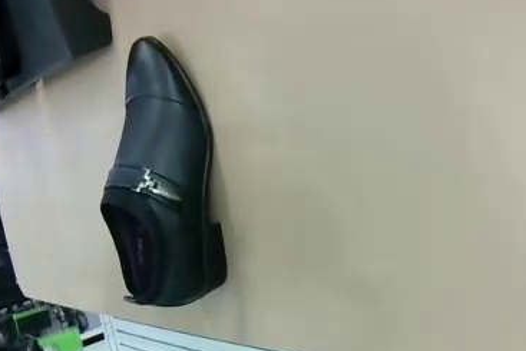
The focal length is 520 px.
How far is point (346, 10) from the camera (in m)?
0.367
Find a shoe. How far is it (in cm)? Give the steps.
Location: (168, 242)
Edges: (108, 177), (209, 166)
Size in pixels = sqrt((209 - 108)^2 + (177 - 166)^2) = 102 px
Physical size: about 9.9 cm
Depth = focal length * physical size / size in pixels = 520 * 9.9 / 102 = 50.5 cm
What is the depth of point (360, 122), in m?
0.388
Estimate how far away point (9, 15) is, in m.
0.574
